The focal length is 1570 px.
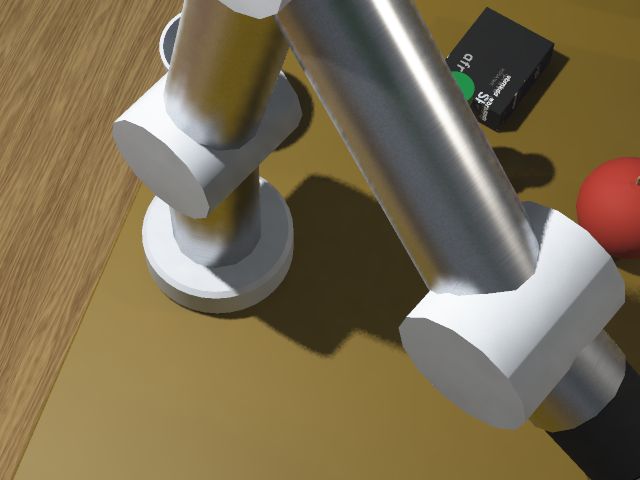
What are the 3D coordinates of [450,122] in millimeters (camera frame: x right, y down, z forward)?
(72, -65, 871)

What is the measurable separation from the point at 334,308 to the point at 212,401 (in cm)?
12.7

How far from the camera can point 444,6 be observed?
1.43 meters

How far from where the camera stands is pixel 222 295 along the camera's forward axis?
1.25m

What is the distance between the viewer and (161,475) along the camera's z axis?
3.975ft

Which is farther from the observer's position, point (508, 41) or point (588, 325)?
point (508, 41)

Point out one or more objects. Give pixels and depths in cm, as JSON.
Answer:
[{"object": "box", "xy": [499, 64], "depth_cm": 136.2}]

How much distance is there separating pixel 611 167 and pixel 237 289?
31.6 centimetres

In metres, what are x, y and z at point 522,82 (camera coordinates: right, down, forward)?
(0.174, -0.136, 1.354)

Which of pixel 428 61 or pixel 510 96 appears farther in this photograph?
pixel 510 96

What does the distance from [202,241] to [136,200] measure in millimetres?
127

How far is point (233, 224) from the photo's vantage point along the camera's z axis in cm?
120.3

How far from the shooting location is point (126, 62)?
2243 millimetres

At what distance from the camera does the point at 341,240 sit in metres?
1.31

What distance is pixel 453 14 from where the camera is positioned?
1.42 meters

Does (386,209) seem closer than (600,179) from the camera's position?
Yes

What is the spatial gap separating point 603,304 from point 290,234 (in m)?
0.40

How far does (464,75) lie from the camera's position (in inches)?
48.59
